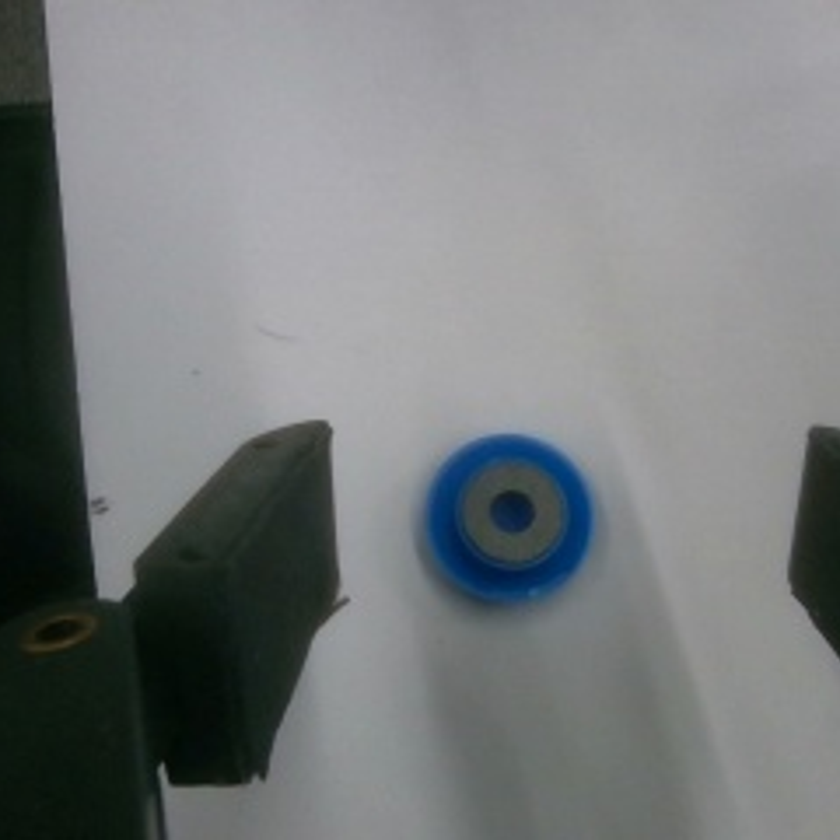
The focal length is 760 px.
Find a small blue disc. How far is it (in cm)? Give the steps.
Pixel: (509, 516)
Endpoints: (509, 435), (509, 600)
Size in the image = 600 − 435 = 165 px
Real size ≈ 2.9 cm
Distance from the camera = focal length × real size ÷ size in the image = 760 × 2.9 ÷ 165 = 13.4 cm
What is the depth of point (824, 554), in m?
0.091
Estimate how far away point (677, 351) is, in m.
0.152
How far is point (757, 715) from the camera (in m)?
0.130
